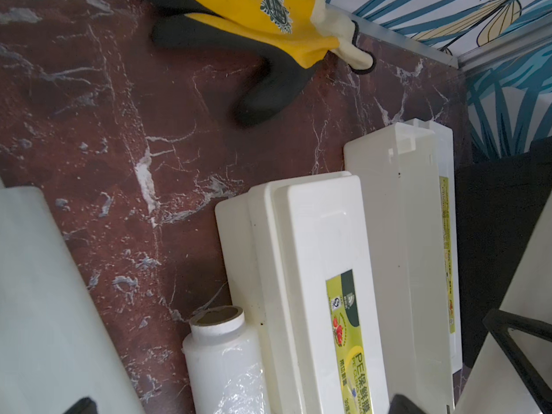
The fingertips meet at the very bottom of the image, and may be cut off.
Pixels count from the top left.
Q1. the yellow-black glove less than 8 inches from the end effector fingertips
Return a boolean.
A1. False

